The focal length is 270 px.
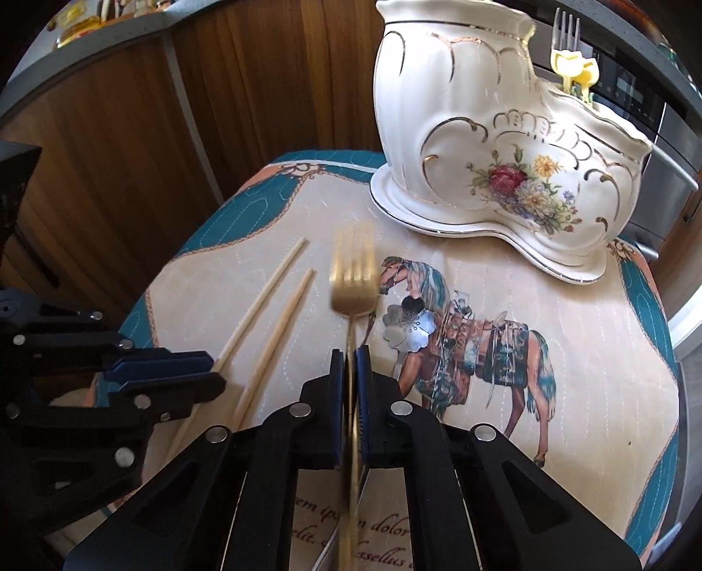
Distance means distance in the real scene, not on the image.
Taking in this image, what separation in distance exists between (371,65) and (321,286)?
1.095ft

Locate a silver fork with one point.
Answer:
[566,31]

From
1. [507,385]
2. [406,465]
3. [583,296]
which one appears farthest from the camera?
[583,296]

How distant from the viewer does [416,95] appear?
0.097 metres

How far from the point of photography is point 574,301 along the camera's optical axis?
136mm

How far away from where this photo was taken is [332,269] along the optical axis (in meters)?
0.161

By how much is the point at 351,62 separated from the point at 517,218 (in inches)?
12.87

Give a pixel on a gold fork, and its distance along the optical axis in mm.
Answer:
(354,281), 154 mm

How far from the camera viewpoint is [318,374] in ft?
0.417

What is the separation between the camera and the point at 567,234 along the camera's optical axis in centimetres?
11.0

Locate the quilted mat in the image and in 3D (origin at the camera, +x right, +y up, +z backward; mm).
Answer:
[570,387], at (121, -53, -105)

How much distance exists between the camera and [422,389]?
118 mm

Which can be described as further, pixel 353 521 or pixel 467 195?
pixel 467 195

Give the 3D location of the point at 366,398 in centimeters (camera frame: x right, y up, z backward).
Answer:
(0.5, -3.6, -8.6)

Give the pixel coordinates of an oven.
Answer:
[667,131]

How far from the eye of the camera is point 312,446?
0.068m

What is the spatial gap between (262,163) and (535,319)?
49.1 cm

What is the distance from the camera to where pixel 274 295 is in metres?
0.157

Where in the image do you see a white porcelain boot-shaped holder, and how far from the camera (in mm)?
[491,145], 101 mm

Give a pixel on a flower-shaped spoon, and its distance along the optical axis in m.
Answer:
[410, 327], 0.136 m

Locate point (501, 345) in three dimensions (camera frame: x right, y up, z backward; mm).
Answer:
(81, -29, -128)

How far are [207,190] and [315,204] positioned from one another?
16.64 inches

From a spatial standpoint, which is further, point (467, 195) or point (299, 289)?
point (299, 289)
